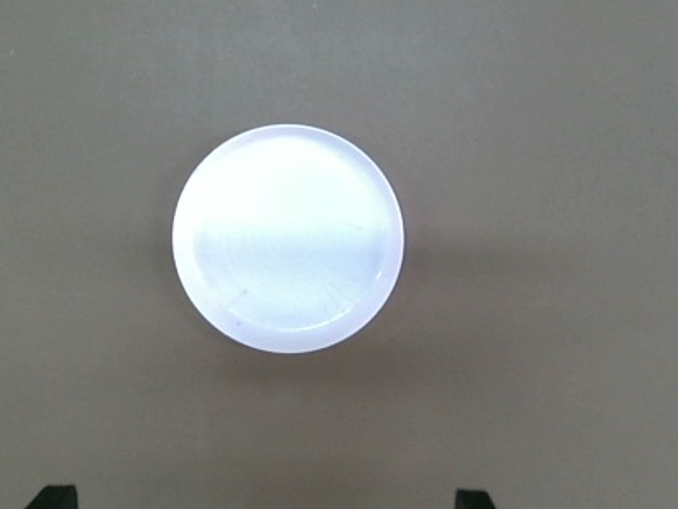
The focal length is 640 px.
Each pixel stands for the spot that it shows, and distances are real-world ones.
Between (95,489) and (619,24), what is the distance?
0.588 metres

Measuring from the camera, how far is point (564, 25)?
1.671 ft

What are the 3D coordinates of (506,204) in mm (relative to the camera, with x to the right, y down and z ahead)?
(136, -40, 530)

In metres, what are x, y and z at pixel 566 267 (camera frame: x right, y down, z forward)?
(0.188, 0.011, 0.540)

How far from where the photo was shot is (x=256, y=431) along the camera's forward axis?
55.4 cm

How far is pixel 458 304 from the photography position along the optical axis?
0.542 m

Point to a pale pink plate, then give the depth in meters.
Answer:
(285, 237), 0.525 meters

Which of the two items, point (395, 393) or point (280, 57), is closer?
point (280, 57)

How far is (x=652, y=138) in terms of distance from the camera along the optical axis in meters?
0.525

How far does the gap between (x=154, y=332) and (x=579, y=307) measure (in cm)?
35.9

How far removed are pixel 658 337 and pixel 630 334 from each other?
2.5 cm

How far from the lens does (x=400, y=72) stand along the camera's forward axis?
0.511 m

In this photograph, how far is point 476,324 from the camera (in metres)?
0.545

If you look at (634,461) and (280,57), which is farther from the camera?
(634,461)

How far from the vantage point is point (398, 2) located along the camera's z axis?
0.503m

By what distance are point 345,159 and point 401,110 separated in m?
0.060

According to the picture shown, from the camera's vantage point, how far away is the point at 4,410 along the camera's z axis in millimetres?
545
